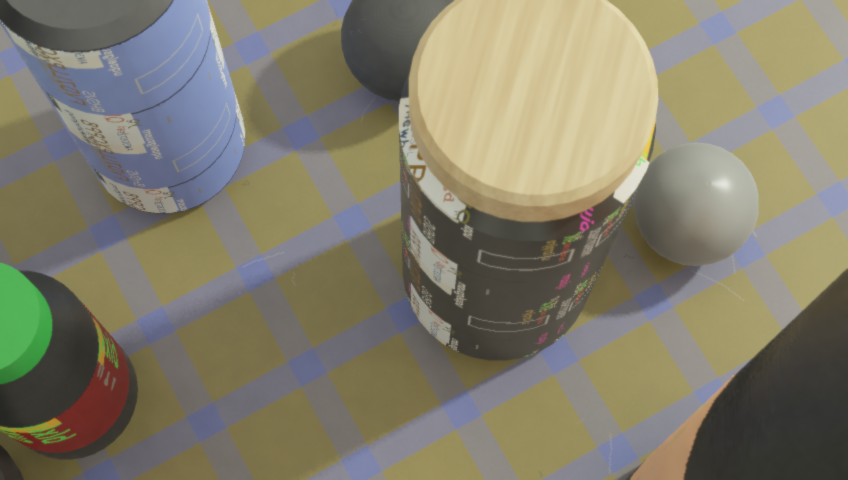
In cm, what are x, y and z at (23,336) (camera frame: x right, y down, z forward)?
(-10.2, 2.5, 35.4)

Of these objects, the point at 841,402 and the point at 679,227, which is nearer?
the point at 841,402

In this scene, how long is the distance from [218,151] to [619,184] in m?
0.16

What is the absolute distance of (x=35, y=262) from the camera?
46.3cm

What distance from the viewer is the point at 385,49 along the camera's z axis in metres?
0.45

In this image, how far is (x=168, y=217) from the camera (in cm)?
46.8

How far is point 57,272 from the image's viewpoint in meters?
0.46

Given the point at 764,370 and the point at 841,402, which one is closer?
the point at 841,402

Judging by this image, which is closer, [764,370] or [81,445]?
[764,370]

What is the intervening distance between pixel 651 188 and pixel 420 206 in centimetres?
12.0

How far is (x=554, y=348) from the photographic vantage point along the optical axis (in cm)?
45.6

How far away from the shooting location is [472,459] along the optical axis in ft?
1.46

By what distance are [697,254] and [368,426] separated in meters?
0.12

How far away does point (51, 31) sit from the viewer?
342 mm

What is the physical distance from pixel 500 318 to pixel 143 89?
0.12 meters

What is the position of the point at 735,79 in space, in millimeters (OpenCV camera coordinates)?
(109, -56, 485)

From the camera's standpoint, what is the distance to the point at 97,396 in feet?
1.32
